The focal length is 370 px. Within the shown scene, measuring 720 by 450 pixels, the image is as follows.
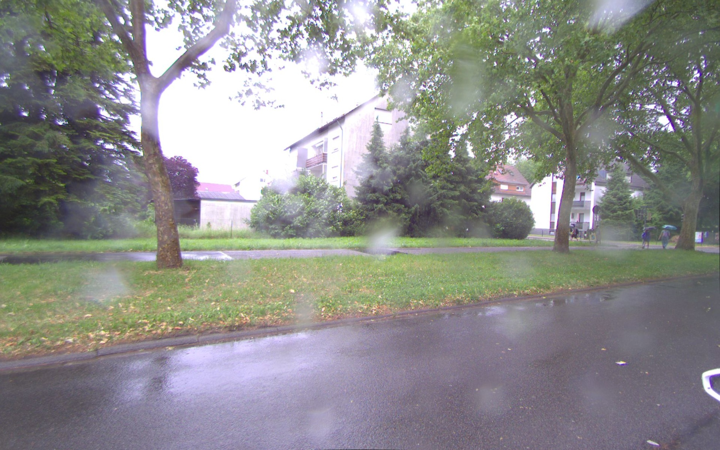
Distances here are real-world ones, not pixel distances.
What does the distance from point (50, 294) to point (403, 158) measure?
92.0ft

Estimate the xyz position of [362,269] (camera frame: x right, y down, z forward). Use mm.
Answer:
(4, 985, 9033)

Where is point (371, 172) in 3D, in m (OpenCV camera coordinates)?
(0.69, -4.30, 29.84)

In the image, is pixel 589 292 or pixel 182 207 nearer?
pixel 589 292

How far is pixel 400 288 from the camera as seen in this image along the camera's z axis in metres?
7.17

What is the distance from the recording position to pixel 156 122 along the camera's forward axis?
7767mm

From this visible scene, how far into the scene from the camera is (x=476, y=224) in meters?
33.9

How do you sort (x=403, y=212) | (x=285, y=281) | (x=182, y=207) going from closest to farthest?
(x=285, y=281) → (x=182, y=207) → (x=403, y=212)

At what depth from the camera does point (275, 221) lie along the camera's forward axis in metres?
24.8

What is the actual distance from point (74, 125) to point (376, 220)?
19.6 metres

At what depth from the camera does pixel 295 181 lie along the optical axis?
26483mm

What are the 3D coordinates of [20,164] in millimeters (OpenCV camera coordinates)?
(-17813, -3168, 19213)

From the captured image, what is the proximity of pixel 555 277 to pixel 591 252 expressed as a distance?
786 cm

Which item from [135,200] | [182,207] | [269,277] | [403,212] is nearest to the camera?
[269,277]

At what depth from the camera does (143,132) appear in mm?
7580

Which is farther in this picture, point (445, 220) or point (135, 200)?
point (445, 220)

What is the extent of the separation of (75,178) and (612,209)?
52423 millimetres

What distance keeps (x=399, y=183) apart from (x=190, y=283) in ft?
82.8

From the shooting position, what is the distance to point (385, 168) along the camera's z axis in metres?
29.4

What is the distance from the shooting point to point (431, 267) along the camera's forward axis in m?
9.97

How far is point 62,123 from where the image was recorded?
17.9 m

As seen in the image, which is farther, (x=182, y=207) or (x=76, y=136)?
(x=182, y=207)

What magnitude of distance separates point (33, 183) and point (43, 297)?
15.1 meters
